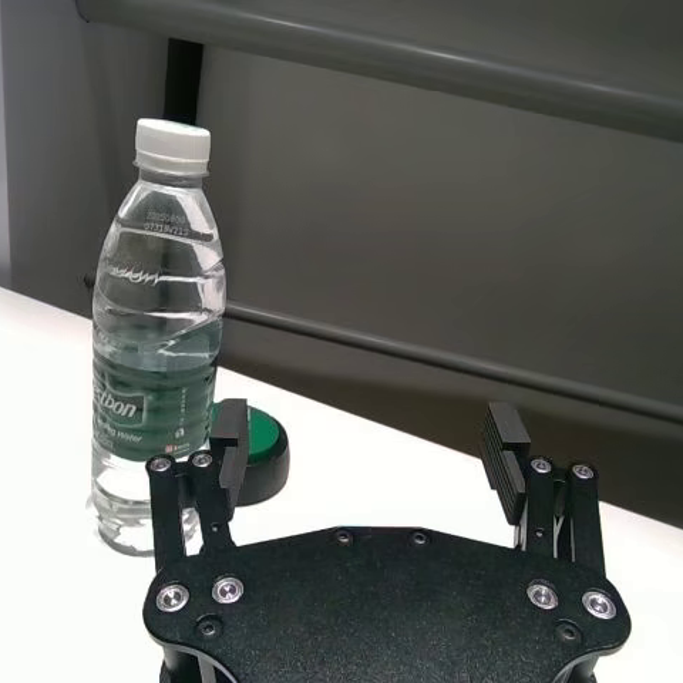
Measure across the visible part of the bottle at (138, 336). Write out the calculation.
True size ≈ 6.0 cm
Edge pixels: (92, 336), (220, 338)
Apparent size = √((220 - 92)² + (338 - 336)²) = 128 px
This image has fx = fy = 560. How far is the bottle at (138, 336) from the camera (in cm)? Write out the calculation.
Depth = focal length × true size / apparent size = 560 × 6.0 / 128 = 26.2 cm
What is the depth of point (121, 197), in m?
0.82
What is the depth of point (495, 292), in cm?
87.7
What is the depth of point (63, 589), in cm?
28.2
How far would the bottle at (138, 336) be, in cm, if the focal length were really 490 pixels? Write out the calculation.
Depth = focal length × true size / apparent size = 490 × 6.0 / 128 = 23.0 cm
